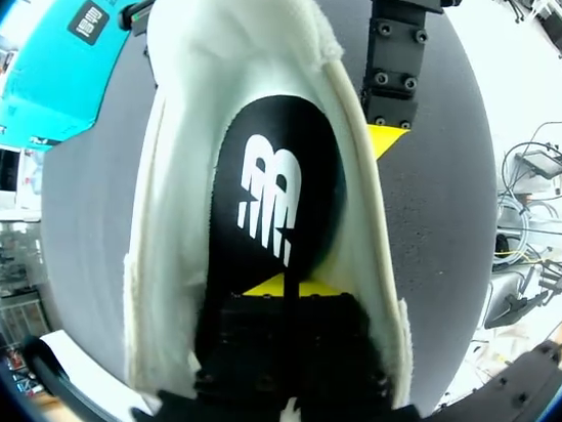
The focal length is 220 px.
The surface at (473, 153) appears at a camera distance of 109mm.
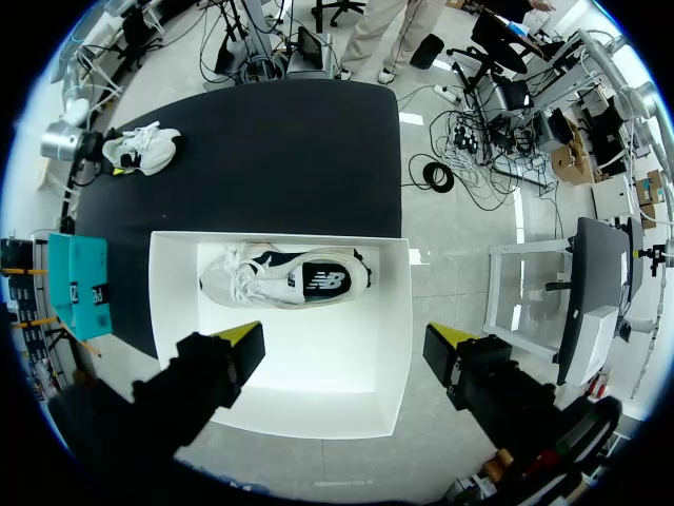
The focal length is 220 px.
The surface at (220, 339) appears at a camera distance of 80mm.
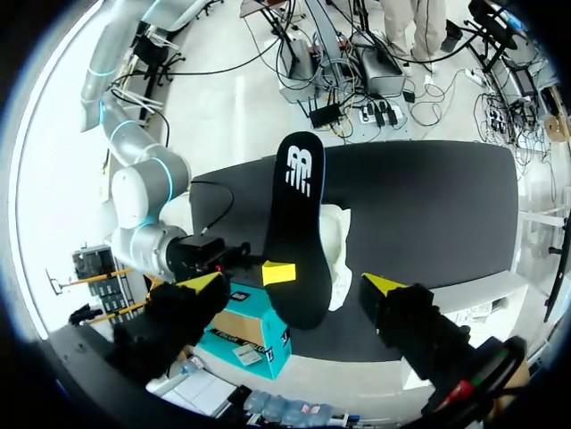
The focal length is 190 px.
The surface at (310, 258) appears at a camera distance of 212mm.
